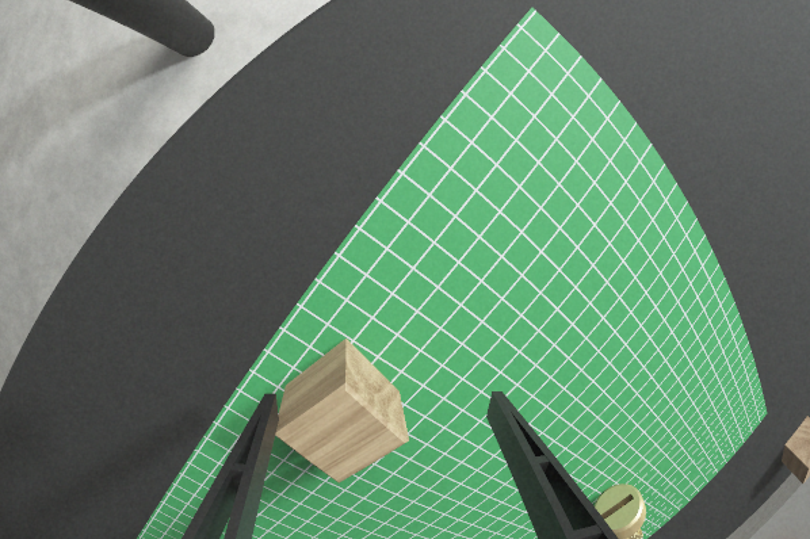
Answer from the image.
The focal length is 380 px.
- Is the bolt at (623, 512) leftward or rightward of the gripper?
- Right
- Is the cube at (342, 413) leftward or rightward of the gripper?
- Left
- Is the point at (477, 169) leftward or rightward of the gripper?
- Right
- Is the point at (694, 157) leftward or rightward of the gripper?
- Right
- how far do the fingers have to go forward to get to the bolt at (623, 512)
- 0.3 inches
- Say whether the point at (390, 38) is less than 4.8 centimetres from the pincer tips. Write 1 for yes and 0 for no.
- 0
